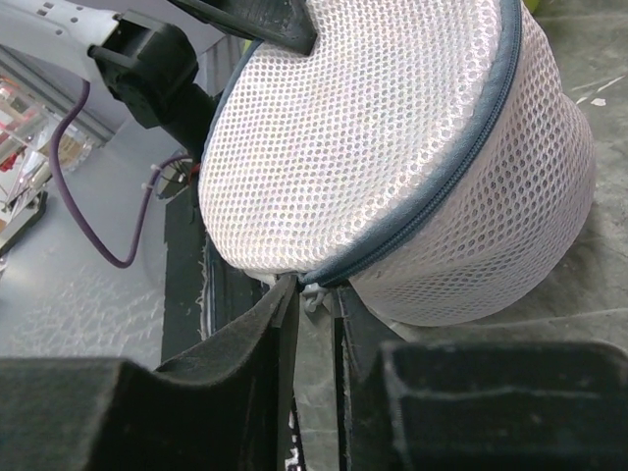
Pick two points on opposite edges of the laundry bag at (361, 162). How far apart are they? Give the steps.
Physical size ≈ 17.3 cm
Edge pixels: (202, 162), (594, 162)
Size in the image = 594 - 202 = 392 px
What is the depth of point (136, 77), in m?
0.387
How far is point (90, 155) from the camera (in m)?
0.754
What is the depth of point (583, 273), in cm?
21.9
